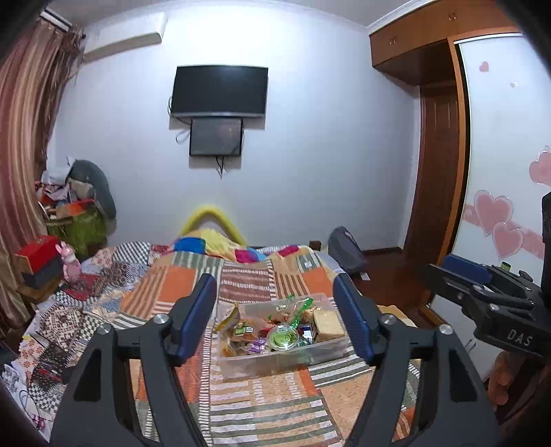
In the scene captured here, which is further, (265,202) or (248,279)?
(265,202)

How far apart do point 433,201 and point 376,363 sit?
2.27m

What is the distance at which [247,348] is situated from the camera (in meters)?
0.33

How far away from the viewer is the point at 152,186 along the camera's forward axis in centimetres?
147.1

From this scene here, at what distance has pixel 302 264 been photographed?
2.872 ft

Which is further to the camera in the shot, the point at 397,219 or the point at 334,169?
the point at 397,219

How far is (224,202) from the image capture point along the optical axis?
5.435 feet

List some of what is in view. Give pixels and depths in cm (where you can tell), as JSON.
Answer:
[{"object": "clear plastic box", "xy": [276, 361]}, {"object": "pink toy", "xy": [71, 263]}, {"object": "green jelly cup", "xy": [282, 339], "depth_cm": 33.6}, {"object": "wardrobe", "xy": [499, 172]}, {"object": "red box", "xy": [38, 253]}, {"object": "pale yellow cake packet", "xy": [327, 323], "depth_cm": 36.7}]

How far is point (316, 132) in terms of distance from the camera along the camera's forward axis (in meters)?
1.64

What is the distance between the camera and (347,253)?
1734 millimetres

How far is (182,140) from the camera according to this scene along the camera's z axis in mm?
1432

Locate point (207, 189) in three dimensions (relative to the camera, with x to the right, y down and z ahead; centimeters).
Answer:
(-54.4, -25.4, 159.4)

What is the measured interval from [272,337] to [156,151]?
160.5 centimetres

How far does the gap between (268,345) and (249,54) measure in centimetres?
187.7

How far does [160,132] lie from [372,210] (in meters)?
2.08

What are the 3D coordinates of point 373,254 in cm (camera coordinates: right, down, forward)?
(107.8, 36.2, 216.4)

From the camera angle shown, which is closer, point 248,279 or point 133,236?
point 248,279

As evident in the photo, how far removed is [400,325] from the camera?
0.08 meters
